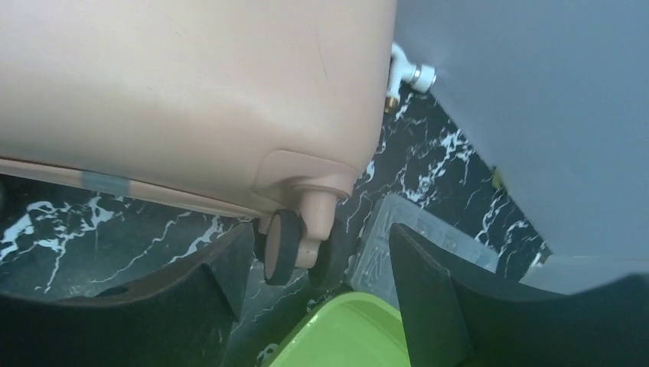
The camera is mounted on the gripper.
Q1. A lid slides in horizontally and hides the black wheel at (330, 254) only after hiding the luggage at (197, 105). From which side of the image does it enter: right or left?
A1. left

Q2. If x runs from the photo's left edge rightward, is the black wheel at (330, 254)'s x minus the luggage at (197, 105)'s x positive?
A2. yes

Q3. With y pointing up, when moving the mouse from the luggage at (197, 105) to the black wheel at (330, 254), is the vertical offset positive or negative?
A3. negative

